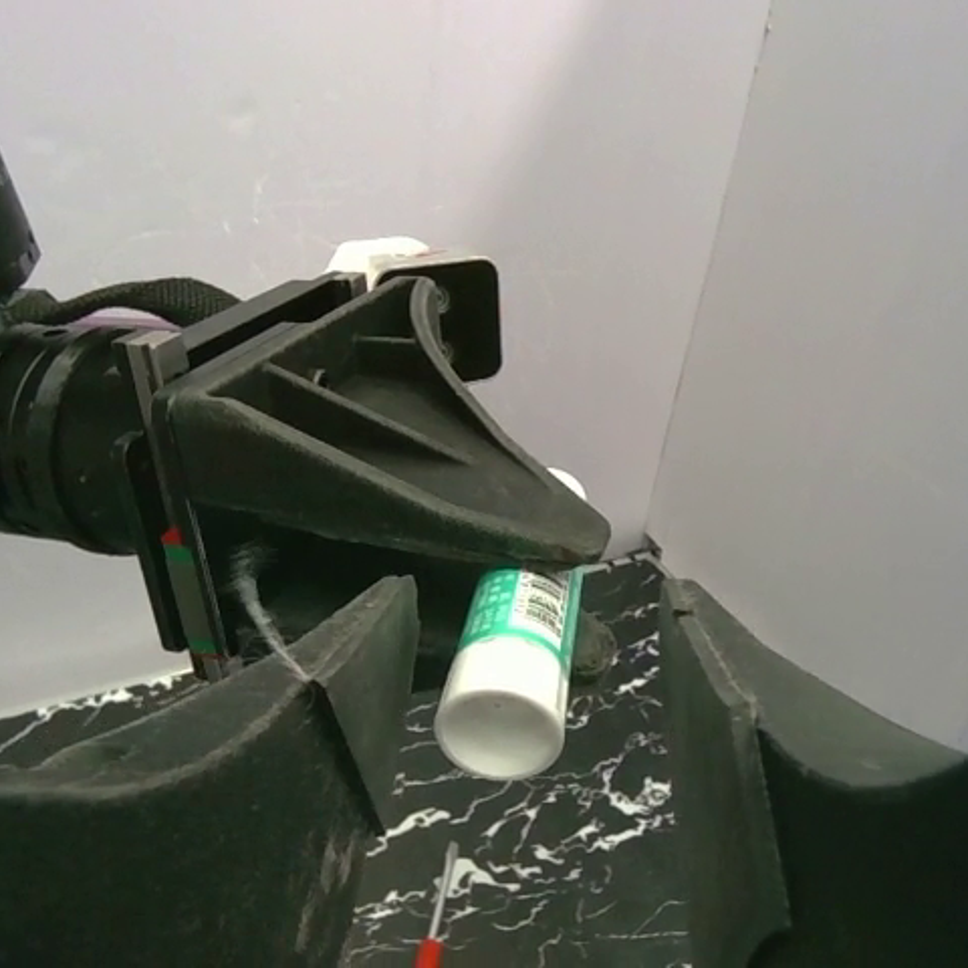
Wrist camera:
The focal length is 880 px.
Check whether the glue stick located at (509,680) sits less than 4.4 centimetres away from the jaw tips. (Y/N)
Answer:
Y.
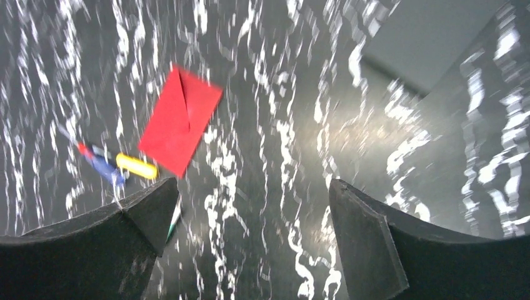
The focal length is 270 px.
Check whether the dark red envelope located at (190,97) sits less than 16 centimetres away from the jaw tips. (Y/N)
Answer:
N.
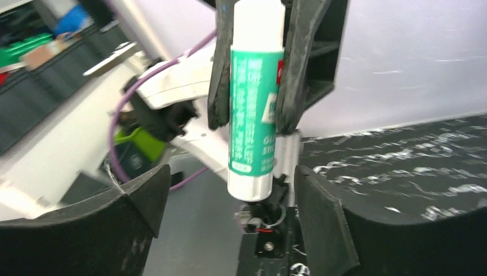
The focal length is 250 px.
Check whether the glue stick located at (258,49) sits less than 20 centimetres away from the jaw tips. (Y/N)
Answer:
Y.
